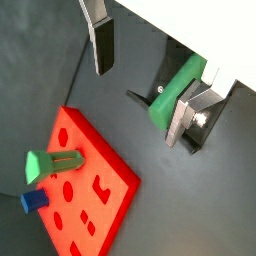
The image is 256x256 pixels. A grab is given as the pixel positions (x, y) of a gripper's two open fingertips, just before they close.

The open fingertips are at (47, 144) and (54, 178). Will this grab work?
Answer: Yes

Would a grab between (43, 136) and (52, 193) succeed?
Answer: Yes

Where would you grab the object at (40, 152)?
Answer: [[47, 142], [49, 188]]

